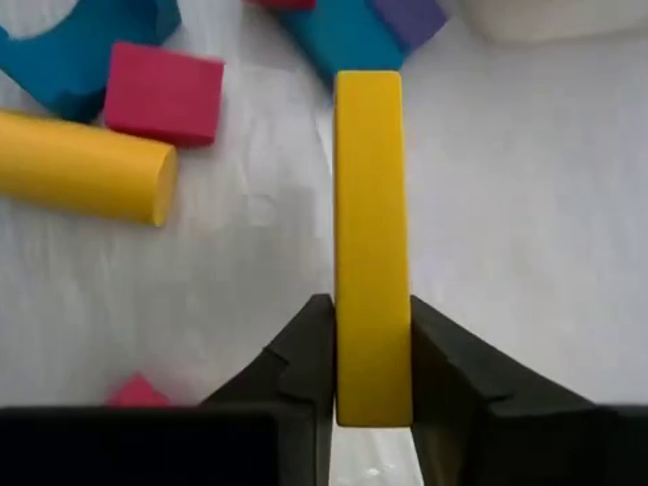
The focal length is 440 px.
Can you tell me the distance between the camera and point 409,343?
0.088 m

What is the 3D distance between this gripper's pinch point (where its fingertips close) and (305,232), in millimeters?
83

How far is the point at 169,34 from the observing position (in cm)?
17.5

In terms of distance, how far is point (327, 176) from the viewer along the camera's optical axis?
0.623 ft

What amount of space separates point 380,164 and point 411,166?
104 millimetres

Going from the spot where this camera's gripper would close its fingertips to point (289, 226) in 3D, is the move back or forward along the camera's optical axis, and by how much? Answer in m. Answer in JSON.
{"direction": "forward", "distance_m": 0.077}

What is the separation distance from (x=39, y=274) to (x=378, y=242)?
5.60 inches

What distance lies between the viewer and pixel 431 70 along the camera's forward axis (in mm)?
200

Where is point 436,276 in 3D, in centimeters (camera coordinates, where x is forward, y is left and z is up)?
(19.7, -5.0, -1.5)

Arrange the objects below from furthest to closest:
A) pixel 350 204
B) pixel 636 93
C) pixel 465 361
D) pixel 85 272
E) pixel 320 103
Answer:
1. pixel 636 93
2. pixel 320 103
3. pixel 85 272
4. pixel 350 204
5. pixel 465 361

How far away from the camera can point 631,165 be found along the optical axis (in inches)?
8.58

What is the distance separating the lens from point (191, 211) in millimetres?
179

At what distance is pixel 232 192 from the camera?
0.597 feet

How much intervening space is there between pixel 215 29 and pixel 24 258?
0.120m

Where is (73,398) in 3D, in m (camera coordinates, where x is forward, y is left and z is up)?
(0.168, 0.098, -0.061)

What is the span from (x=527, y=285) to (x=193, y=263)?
151mm

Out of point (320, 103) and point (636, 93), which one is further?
point (636, 93)

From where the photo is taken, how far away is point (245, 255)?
18.2 centimetres

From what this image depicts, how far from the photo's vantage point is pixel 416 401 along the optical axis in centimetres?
8.6

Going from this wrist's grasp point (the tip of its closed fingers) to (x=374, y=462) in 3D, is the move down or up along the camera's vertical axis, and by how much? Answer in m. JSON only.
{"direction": "down", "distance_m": 0.076}

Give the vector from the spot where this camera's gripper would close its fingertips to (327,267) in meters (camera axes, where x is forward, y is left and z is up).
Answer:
(0.079, 0.007, 0.008)

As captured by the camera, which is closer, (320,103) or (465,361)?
(465,361)

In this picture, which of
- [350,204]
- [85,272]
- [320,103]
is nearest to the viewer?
[350,204]

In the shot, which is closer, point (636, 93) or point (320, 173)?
point (320, 173)

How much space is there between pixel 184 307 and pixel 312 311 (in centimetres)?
9.8

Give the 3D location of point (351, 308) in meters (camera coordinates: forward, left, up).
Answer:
(0.092, -0.006, -0.014)

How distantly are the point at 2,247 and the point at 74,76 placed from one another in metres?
0.072
